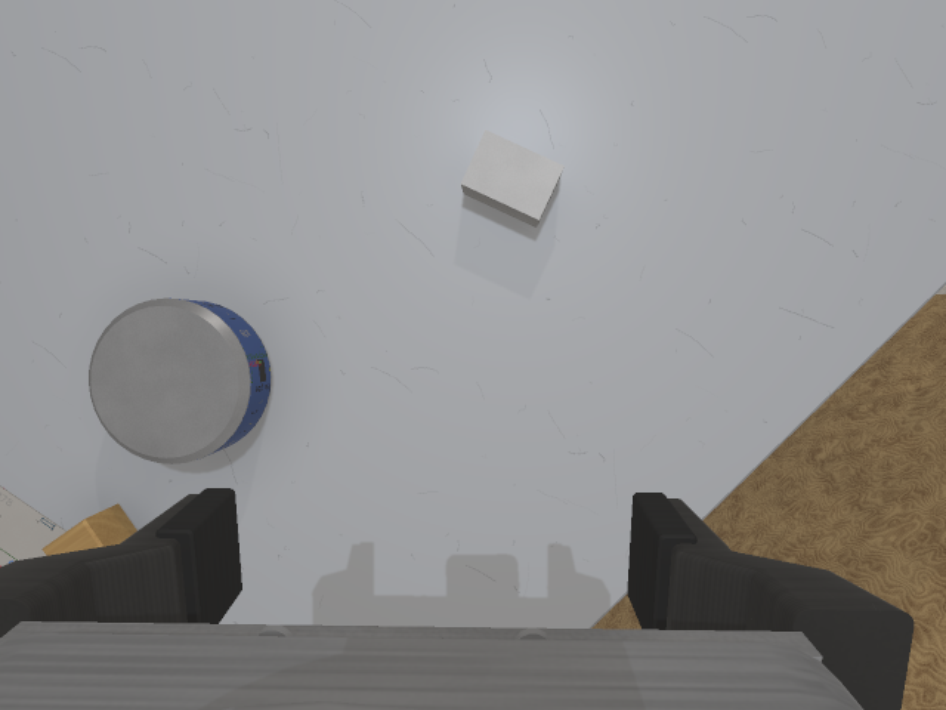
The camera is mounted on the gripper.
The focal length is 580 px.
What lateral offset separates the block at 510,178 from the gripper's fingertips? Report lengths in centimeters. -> Right: 2.5 centimeters.
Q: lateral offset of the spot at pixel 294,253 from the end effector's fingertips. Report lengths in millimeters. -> Left: 93 millimeters.
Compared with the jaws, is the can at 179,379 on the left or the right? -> Left.
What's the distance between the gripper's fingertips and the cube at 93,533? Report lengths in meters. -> 0.267 meters.
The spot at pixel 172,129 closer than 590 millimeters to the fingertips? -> Yep.
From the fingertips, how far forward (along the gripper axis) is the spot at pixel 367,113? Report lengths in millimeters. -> 216 millimeters.
